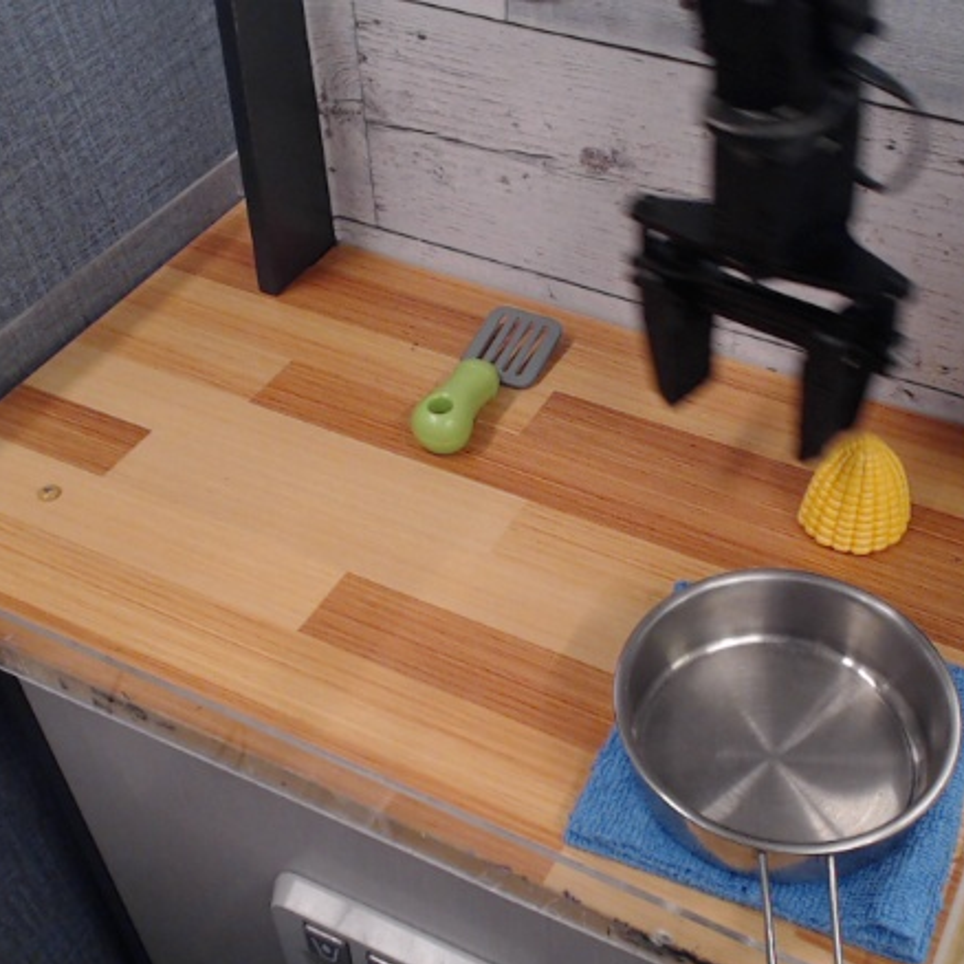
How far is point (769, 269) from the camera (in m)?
0.416
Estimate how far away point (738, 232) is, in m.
0.417
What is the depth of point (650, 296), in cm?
45.2
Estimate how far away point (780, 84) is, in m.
0.382
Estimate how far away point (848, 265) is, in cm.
41.3
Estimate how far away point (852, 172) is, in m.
0.425
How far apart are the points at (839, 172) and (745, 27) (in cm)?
6.2
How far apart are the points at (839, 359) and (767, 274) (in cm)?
3.5
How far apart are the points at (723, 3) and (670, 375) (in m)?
0.132
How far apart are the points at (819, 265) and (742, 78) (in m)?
0.062
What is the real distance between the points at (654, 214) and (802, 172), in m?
0.061
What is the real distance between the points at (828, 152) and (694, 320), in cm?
8.1
